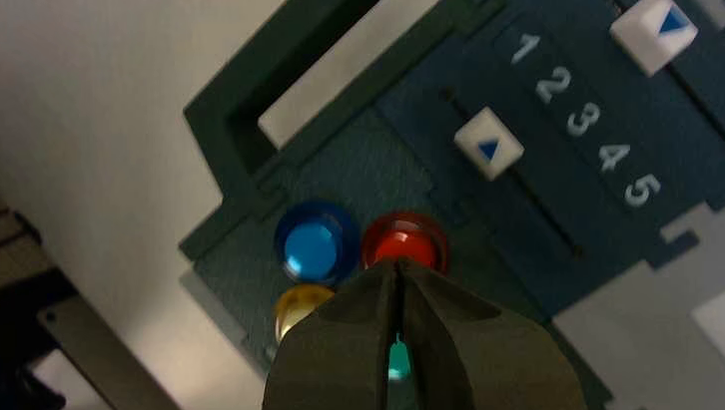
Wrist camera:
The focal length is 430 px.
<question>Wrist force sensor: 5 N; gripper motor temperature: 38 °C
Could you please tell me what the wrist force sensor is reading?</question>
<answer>It reads 5 N.</answer>
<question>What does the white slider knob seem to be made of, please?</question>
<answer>It seems to be made of plastic.</answer>
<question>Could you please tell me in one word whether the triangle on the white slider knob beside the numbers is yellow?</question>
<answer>Blue.</answer>
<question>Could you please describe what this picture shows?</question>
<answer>A dark gripper reaches over a dark panel that has round coloured buttons, white sliding knobs and a row of printed numbers, all resting on a pale surface.</answer>
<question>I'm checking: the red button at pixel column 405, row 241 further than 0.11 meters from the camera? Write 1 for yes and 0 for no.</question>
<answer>1</answer>
